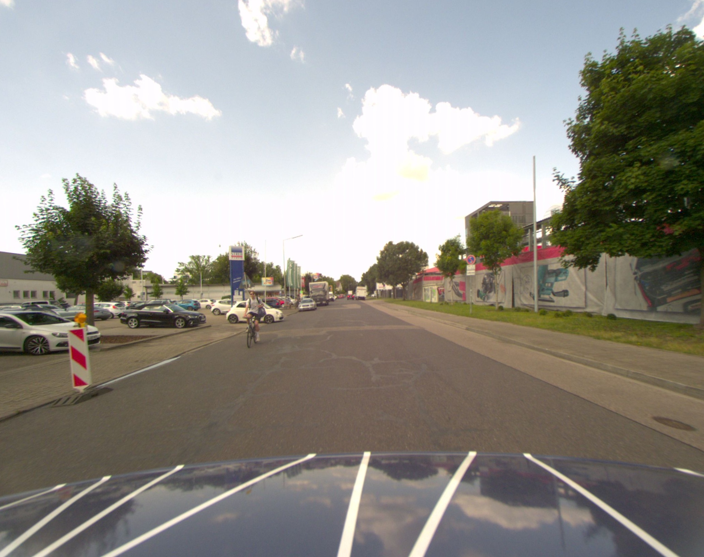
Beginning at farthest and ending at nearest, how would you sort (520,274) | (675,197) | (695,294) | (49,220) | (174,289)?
1. (174,289)
2. (520,274)
3. (49,220)
4. (695,294)
5. (675,197)

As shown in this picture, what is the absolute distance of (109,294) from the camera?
1397cm

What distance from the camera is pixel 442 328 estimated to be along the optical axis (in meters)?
16.2

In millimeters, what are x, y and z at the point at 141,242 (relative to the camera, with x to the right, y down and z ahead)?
(-9295, -1580, 14552)

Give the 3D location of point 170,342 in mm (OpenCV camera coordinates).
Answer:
(-7451, 2705, 13232)

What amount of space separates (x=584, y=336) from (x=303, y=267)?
4782 cm

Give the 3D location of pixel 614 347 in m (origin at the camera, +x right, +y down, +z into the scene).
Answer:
(7.53, 1.96, 8.38)

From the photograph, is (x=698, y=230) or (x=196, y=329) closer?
(x=698, y=230)

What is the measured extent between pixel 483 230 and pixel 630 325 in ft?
31.9

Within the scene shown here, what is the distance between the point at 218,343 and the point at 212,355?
3069 mm

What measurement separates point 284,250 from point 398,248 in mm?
21016

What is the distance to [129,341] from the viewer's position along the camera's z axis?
45.4 feet

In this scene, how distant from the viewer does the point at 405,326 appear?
53.8 feet

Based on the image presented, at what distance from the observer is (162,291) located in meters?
72.1

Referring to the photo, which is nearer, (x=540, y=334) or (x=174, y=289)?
(x=540, y=334)

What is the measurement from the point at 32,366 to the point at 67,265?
14.6 feet

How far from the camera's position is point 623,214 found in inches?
353

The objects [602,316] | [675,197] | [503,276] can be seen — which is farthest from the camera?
[503,276]

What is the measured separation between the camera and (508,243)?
64.1ft

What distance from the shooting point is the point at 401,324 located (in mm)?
18237

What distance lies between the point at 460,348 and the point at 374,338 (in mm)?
3525

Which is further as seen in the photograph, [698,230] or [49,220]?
[49,220]

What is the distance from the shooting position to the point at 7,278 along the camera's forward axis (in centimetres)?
6337
